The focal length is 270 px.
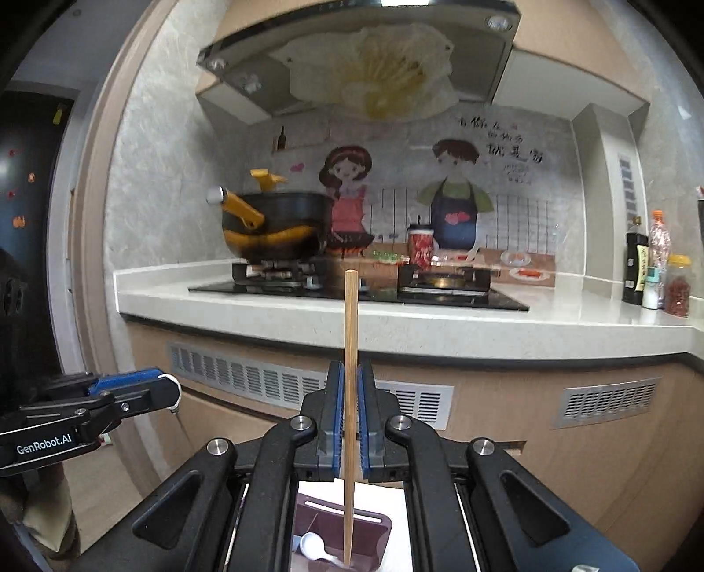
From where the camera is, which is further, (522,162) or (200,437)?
(522,162)

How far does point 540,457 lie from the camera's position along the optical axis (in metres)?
0.330

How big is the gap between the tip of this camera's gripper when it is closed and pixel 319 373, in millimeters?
296

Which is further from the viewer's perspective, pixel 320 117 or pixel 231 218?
pixel 320 117

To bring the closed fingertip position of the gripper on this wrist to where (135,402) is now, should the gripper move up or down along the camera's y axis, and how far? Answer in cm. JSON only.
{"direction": "down", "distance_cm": 2.0}

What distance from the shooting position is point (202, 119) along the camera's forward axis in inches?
27.73

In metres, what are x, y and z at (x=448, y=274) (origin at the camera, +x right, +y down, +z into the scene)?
(0.228, -0.056, 0.604)

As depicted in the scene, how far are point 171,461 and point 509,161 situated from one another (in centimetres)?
152.8

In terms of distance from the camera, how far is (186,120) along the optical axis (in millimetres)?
638

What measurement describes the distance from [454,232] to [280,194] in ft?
1.896

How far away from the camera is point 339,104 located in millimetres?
739

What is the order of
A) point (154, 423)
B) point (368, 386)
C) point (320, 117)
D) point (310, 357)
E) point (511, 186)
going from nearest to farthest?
point (368, 386) < point (310, 357) < point (154, 423) < point (511, 186) < point (320, 117)

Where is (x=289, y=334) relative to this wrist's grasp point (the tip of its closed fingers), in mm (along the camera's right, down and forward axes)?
(-90, 15, 257)

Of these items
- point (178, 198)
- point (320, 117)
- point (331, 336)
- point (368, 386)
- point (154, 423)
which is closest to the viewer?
point (368, 386)

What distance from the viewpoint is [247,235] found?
58.6 cm

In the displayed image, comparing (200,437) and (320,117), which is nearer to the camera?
(200,437)

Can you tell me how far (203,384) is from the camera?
0.490 metres

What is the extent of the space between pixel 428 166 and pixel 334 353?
74.3 centimetres

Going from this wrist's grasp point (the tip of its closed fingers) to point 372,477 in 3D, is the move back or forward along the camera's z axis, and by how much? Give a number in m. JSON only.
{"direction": "back", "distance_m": 0.059}

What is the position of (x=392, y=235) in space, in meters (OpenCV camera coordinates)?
(0.143, -0.215, 0.899)

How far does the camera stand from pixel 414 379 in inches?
14.67

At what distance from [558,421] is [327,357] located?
40.6 cm

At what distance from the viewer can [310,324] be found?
0.374 metres

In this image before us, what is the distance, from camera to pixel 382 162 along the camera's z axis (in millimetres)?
864

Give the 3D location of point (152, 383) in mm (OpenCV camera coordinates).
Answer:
(-115, 50, 122)

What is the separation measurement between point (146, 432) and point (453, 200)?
4.082ft

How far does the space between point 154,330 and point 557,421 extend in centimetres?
84.0
